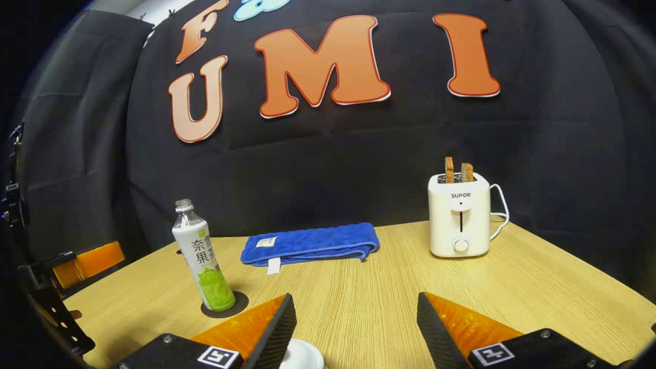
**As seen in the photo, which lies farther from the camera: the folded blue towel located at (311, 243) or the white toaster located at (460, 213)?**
That would be the folded blue towel.

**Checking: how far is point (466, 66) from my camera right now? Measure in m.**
Around 0.560 meters.

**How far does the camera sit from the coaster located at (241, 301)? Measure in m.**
Looks like 0.398 meters.

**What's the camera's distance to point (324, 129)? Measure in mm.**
It's 708 millimeters away.

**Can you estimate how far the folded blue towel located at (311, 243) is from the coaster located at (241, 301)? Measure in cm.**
Estimated: 28.2 centimeters.

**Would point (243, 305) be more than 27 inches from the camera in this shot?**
no

